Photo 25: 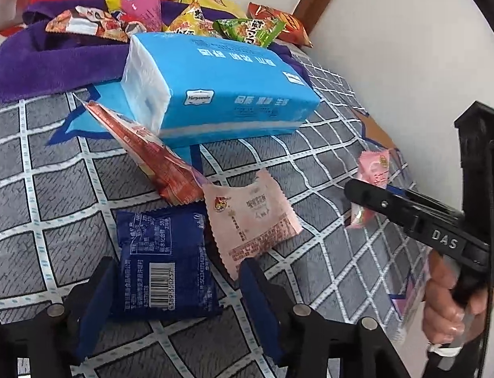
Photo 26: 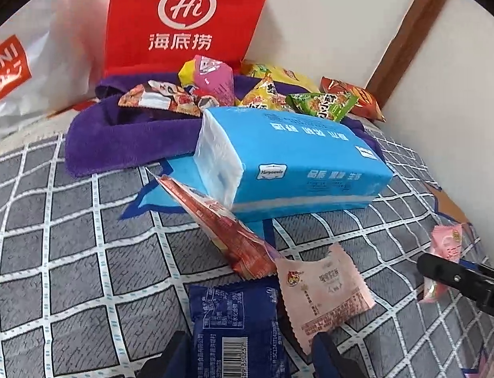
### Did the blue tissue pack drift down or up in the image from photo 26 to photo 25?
Up

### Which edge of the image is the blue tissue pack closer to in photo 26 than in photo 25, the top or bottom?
Bottom

